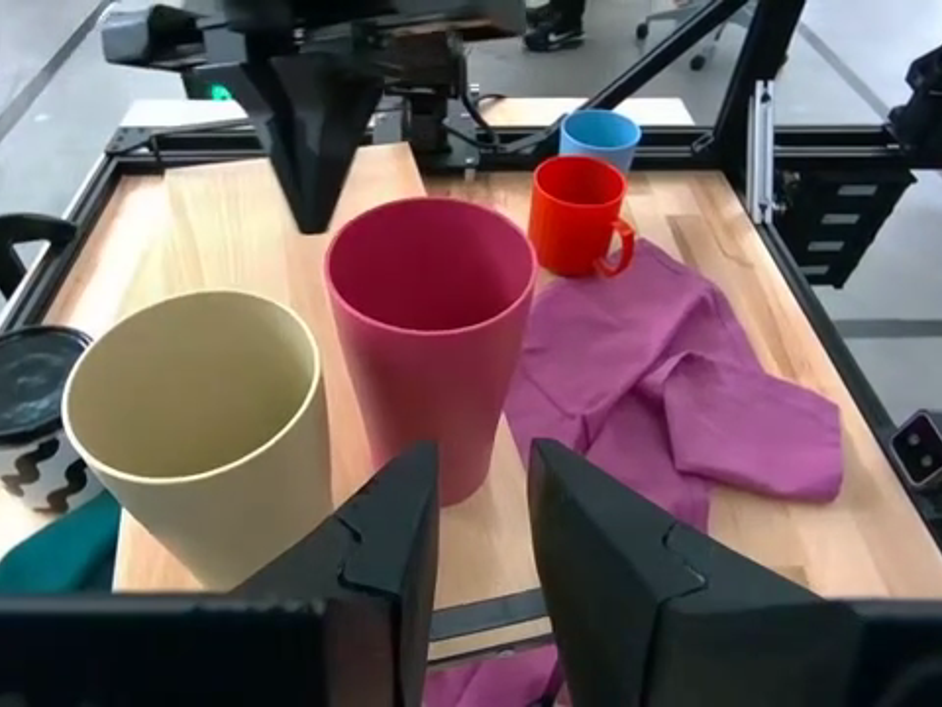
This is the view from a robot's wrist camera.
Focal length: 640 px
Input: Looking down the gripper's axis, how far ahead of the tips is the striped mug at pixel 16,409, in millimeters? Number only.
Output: 270
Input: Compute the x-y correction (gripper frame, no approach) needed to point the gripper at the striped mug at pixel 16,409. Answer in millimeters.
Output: left by 279; down by 112
